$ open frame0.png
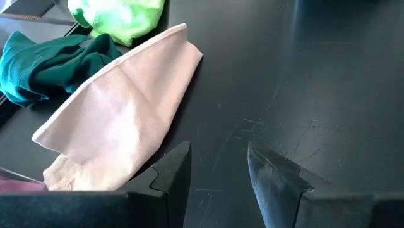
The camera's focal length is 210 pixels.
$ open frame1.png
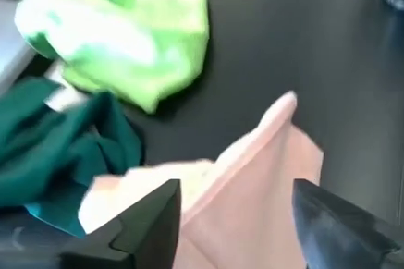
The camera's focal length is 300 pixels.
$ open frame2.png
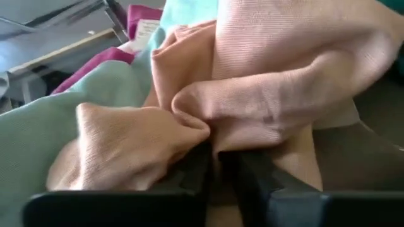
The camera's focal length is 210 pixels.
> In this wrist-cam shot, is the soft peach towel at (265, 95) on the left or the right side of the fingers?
right
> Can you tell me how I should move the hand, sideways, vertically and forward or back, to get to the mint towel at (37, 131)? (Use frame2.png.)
left by 9.0 centimeters; up by 1.4 centimeters; back by 0.7 centimeters
